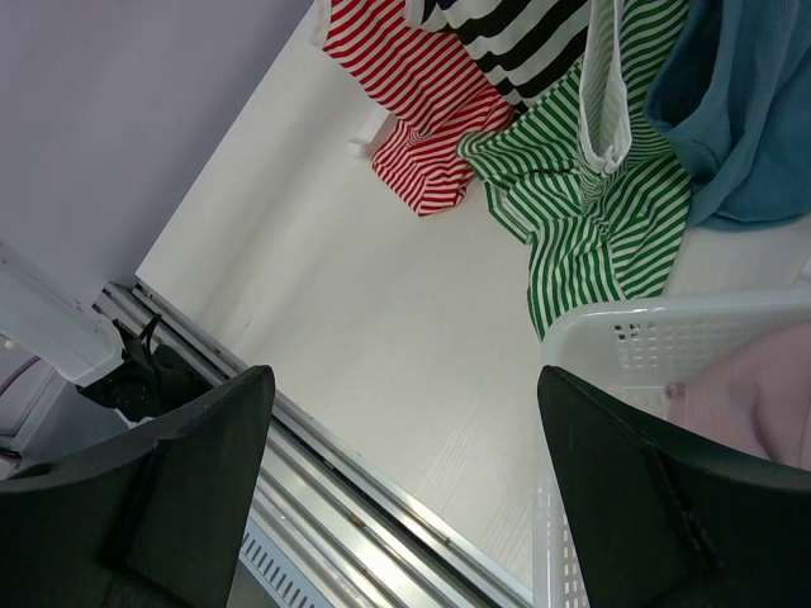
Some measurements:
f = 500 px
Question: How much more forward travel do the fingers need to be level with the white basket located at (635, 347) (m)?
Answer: About 0.136 metres

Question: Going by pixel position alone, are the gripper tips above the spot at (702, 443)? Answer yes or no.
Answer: Yes

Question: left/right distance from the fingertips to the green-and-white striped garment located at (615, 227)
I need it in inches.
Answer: Right 7.4 inches

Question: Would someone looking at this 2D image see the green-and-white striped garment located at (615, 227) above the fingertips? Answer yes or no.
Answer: Yes

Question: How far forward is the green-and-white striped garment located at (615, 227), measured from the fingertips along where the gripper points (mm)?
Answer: About 265 millimetres

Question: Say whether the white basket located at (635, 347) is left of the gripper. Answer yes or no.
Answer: No

